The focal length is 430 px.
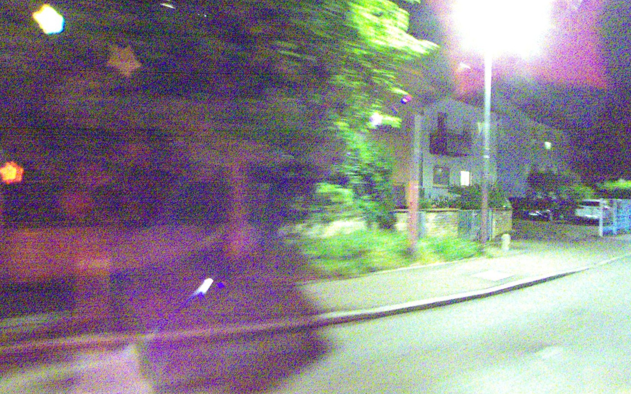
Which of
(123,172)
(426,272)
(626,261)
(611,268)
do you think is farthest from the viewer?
(626,261)

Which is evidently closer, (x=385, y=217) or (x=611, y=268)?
(x=611, y=268)

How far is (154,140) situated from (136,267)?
2404 millimetres

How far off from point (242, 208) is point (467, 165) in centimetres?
2224

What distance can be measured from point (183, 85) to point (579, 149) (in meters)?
50.8

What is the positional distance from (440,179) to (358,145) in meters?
14.9

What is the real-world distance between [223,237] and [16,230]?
3.97 m

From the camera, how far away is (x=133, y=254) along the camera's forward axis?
8333 millimetres

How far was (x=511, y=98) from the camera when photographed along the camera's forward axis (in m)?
35.6

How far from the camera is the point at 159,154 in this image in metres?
7.77

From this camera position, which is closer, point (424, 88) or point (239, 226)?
point (424, 88)

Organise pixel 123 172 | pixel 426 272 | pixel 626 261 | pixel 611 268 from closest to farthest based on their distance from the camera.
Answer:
pixel 123 172, pixel 426 272, pixel 611 268, pixel 626 261

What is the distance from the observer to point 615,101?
128ft

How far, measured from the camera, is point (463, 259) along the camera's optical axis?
9.75 metres

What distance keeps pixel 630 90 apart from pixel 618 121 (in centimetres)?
275

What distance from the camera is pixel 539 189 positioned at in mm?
33312

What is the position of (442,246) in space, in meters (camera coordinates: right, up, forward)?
(2.94, -1.11, 10.01)

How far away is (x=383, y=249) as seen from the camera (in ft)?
29.5

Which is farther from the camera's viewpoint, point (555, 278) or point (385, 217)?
point (385, 217)

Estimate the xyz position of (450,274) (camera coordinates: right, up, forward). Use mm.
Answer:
(2534, -1401, 8113)

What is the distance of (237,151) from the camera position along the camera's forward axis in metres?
5.83

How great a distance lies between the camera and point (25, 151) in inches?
278

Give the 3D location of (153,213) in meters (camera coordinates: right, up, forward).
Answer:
(-3.27, -0.32, 8.58)
